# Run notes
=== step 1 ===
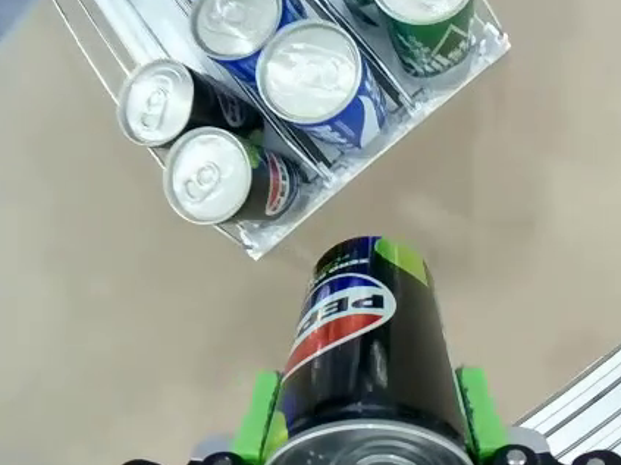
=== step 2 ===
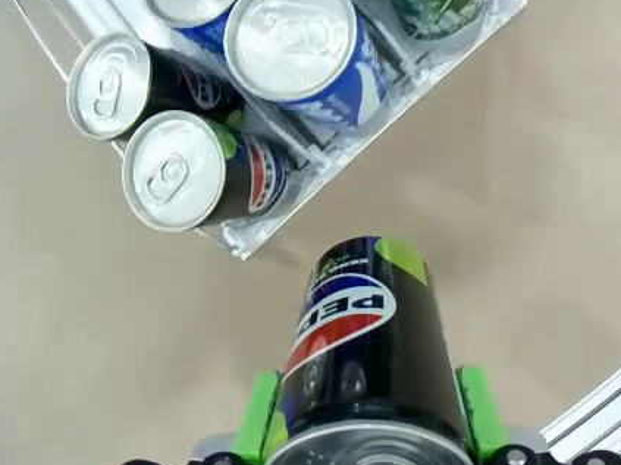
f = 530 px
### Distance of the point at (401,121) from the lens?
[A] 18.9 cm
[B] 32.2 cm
[B]

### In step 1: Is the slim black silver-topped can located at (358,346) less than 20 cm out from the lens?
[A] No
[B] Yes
[B]

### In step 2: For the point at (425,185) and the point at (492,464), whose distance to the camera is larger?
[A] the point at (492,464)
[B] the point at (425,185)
[B]

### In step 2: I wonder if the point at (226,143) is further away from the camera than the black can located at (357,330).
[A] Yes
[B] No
[A]

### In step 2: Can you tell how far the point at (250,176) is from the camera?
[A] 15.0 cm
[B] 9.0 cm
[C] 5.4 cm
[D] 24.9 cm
[D]

